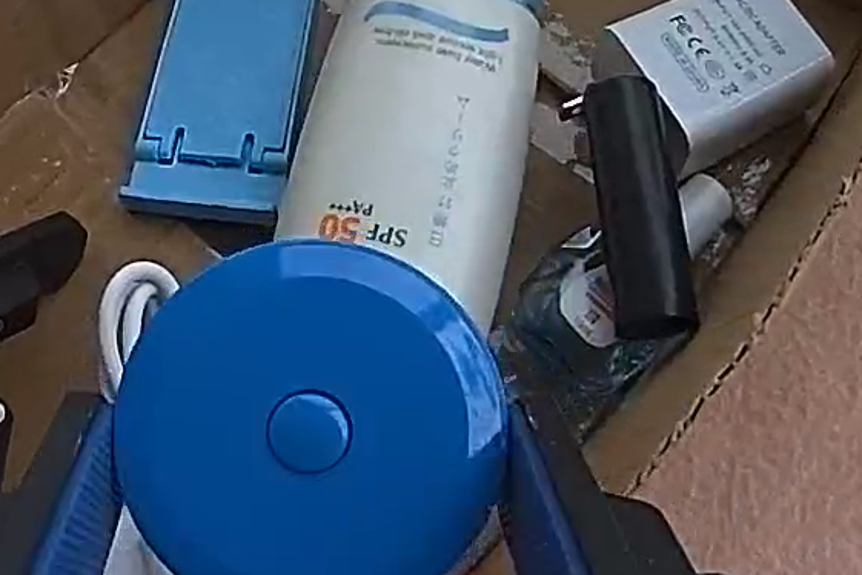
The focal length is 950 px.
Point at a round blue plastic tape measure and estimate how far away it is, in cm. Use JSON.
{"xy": [314, 411], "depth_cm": 10.7}
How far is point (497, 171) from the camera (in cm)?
18.8
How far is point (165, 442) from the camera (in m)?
0.11
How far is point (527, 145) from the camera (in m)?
0.20
